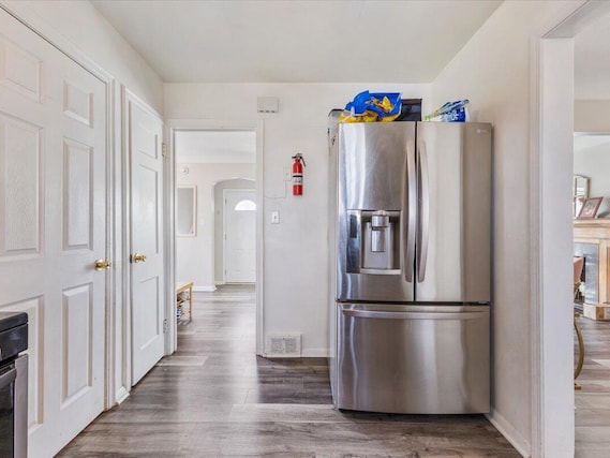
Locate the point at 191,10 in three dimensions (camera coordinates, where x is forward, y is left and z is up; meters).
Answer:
(1.99, 0.66, 1.28)

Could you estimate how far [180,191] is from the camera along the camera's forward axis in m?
6.45

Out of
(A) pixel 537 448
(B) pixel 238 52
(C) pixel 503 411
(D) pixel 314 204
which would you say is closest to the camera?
(A) pixel 537 448

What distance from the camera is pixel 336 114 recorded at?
2.65 meters

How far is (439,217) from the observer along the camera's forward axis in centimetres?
198

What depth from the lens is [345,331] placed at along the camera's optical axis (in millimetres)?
2035

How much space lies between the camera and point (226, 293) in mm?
6167

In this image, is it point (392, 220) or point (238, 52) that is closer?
point (392, 220)

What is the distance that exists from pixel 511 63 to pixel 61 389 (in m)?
2.88

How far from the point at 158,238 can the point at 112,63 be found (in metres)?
1.32

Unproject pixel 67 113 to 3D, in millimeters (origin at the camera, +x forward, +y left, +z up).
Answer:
(1739, 1220, 593)

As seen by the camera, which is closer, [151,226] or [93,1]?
[93,1]

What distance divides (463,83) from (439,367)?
191cm

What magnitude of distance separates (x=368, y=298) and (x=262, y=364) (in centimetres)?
132

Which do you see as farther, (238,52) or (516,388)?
(238,52)

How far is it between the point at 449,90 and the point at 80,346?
3015mm

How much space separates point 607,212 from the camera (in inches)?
188

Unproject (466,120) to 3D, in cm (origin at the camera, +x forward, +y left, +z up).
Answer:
(207, -97, 65)

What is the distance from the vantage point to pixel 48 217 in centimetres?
161

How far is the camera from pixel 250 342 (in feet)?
11.1

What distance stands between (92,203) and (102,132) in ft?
1.46

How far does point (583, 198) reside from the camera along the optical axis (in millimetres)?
4996

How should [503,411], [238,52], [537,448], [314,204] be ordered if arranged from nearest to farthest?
[537,448]
[503,411]
[238,52]
[314,204]
